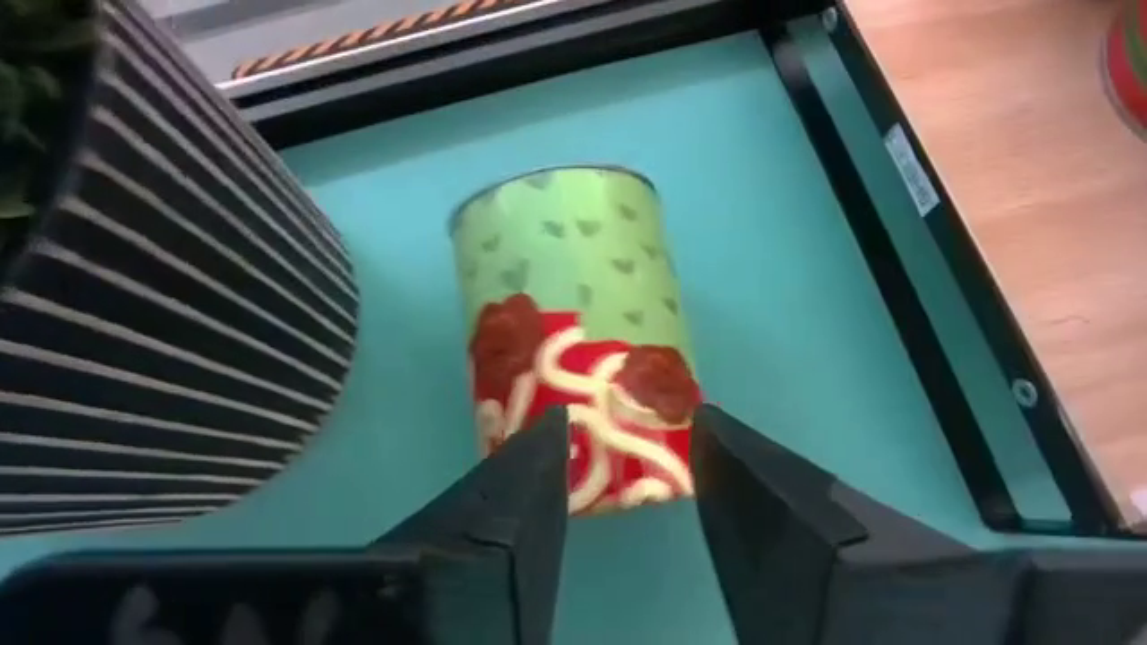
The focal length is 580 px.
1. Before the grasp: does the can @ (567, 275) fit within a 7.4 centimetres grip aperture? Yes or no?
yes
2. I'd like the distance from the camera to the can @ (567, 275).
about 12.8 centimetres
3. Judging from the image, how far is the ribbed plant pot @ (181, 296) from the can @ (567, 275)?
about 7.6 centimetres
